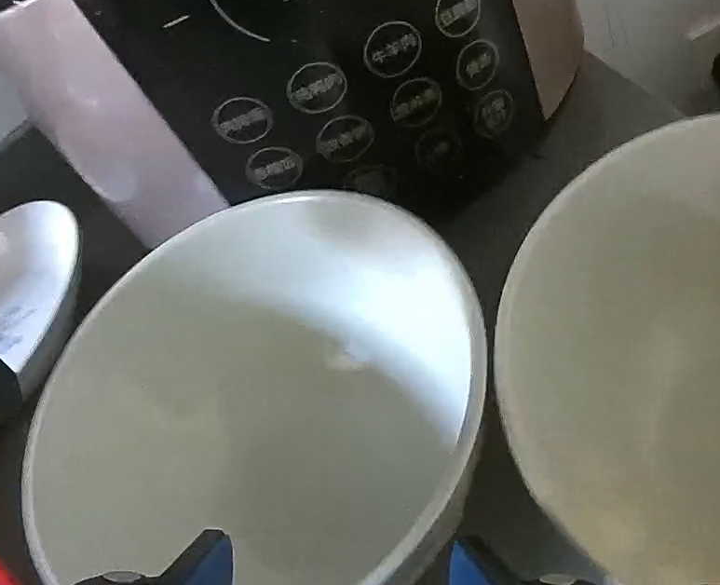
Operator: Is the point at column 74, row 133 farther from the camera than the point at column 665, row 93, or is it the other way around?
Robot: I think the point at column 665, row 93.
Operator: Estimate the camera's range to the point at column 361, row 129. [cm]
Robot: It's roughly 23.8 cm from the lens.
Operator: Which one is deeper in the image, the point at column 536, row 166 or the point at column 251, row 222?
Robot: The point at column 536, row 166, by depth.
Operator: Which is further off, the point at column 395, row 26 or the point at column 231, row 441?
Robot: The point at column 231, row 441.
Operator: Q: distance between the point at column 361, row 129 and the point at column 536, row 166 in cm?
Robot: approx 11.4 cm
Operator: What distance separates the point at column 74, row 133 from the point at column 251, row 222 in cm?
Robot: They're about 9.1 cm apart.
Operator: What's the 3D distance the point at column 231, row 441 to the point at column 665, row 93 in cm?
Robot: Around 71.2 cm, point to point.
